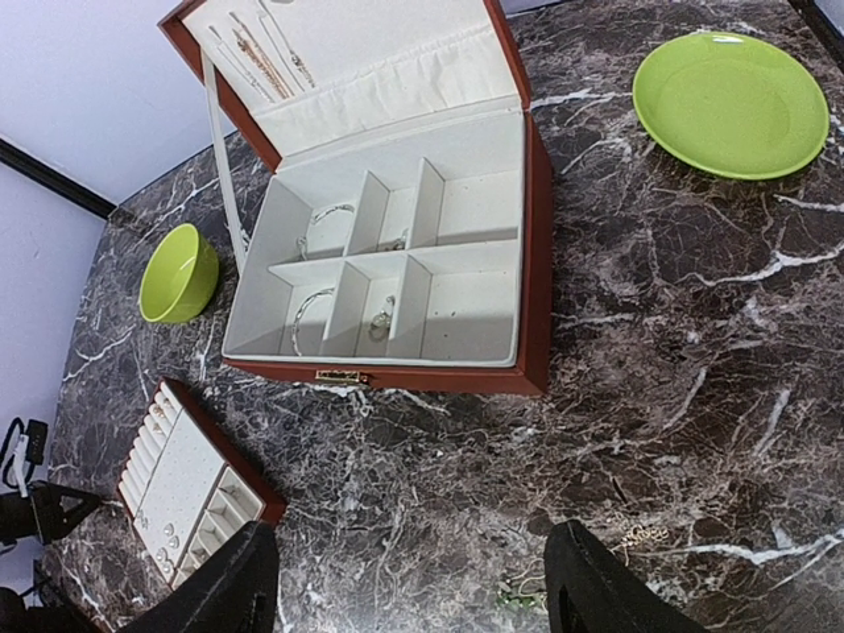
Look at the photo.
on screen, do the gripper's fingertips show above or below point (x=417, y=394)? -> The gripper's fingertips appear below point (x=417, y=394) in the image.
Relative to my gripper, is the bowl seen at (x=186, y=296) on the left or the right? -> Pretty sure it's left.
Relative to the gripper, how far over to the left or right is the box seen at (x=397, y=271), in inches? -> 0.4 inches left, roughly.
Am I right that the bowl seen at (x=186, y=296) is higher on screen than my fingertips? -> Yes.
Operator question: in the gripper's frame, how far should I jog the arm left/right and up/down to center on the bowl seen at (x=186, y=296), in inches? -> Go 8.8 inches left and 2.8 inches down.
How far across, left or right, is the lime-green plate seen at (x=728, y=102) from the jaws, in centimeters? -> 23.1 centimeters right, more or less.
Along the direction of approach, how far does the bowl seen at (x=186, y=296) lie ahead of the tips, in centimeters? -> That'd be 31.6 centimeters.
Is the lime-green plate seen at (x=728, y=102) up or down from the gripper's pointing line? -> It's up.
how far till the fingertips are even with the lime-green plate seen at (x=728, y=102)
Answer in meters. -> It's 0.229 meters.
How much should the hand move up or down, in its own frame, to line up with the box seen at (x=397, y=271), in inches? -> Shift 0.9 inches down.
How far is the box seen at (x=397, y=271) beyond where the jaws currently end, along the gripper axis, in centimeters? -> Looks like 24.7 centimeters.
